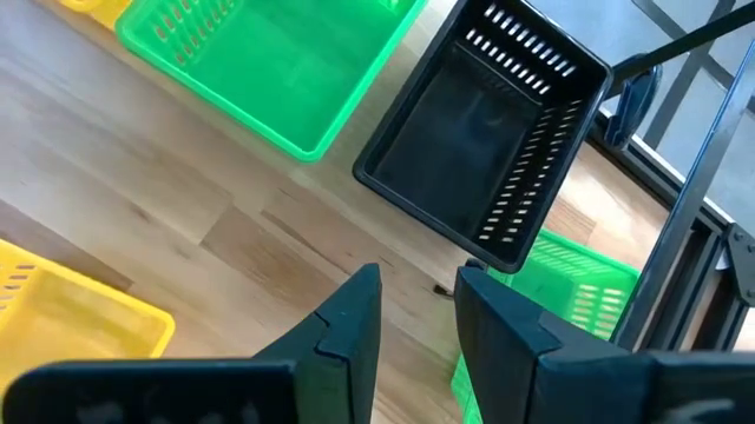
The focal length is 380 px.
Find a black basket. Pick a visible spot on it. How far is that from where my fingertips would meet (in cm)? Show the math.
Where the fingertips would meet: pixel (420, 279), depth: about 10.9 cm
Black basket: pixel (484, 153), depth: about 28.9 cm
Ahead = object depth - fingertip depth = 28.9 - 10.9 = 18.0 cm
Right of the fingertips: about 6.6 cm
Down from the fingertips: about -6.4 cm
Straight-line distance = sqrt(ahead^2 + right^2 + down^2) = sqrt(18.0^2 + 6.6^2 + (-6.4)^2) = 20.2 cm
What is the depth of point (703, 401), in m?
0.036
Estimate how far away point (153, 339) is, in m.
0.266
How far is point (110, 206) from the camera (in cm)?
26.8
